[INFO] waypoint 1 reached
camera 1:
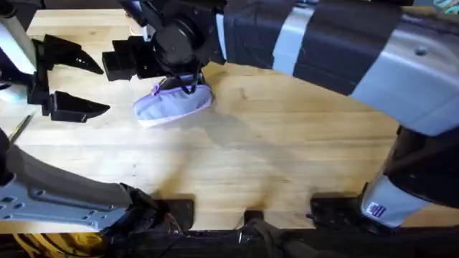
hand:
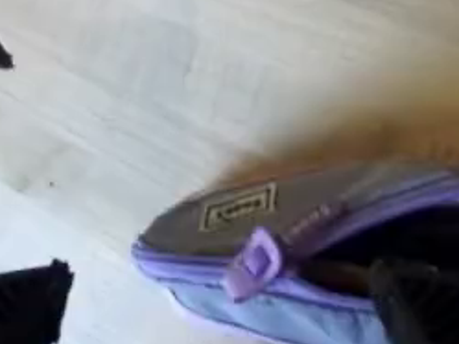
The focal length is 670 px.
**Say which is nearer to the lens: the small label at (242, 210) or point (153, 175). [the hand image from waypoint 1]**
the small label at (242, 210)

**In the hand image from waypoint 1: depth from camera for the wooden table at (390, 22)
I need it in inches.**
13.8 inches

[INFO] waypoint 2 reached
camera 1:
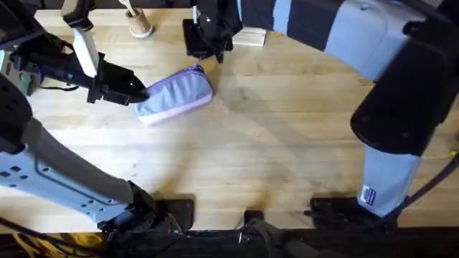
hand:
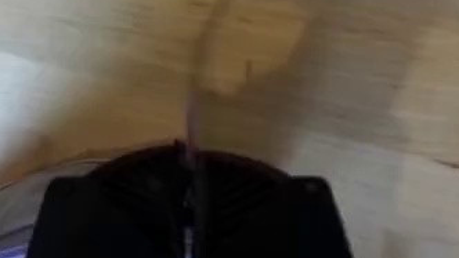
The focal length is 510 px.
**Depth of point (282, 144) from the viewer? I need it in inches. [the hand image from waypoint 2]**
11.9 inches

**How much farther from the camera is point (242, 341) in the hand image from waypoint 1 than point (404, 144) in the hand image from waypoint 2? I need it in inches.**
3.2 inches

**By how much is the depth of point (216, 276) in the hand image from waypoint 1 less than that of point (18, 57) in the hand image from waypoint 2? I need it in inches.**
1.8 inches

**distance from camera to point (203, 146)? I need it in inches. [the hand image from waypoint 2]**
12.2 inches

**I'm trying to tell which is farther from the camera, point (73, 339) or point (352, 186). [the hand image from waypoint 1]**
point (73, 339)

